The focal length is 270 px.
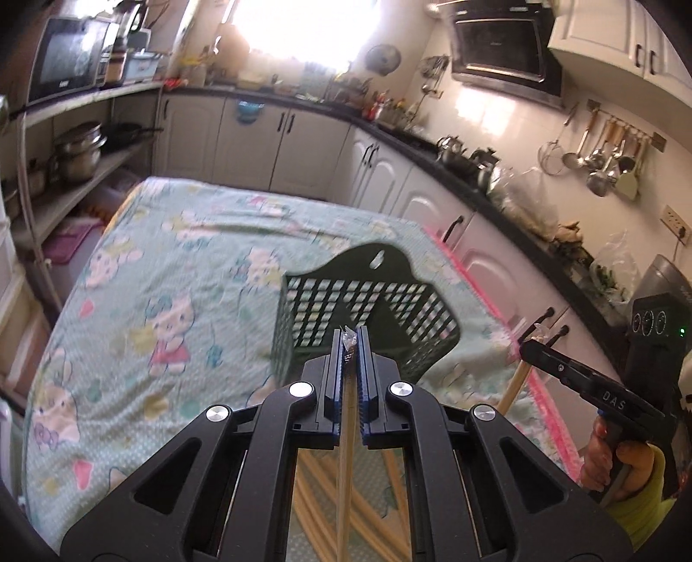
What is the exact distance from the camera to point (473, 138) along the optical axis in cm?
131.6

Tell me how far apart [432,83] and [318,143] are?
1.059m

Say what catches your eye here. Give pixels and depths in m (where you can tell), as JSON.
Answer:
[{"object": "cartoon-print tablecloth", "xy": [173, 268], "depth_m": 0.333}, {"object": "dark green mesh basket", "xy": [389, 303]}, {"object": "yellow-green sleeve", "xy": [644, 508]}]

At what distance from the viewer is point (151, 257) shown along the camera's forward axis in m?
0.329

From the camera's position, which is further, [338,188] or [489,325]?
[338,188]

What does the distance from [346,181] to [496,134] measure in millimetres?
956

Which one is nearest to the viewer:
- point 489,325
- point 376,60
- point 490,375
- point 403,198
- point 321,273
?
point 321,273

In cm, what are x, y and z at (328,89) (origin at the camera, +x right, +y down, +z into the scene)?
(-13.9, -148.7, 175.0)

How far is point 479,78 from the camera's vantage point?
3.619ft

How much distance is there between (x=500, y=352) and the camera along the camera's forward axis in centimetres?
41.6

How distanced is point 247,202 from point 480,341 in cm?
55.3

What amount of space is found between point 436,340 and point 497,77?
5.107 ft

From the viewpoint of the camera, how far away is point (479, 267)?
2.254 ft

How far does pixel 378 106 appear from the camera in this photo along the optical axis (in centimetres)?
150.9

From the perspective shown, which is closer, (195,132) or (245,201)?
(245,201)

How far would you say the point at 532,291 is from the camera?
0.524 m

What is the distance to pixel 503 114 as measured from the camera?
1.086 meters

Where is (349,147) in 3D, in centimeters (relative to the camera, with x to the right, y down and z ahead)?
(2.1, -81.9, 156.4)
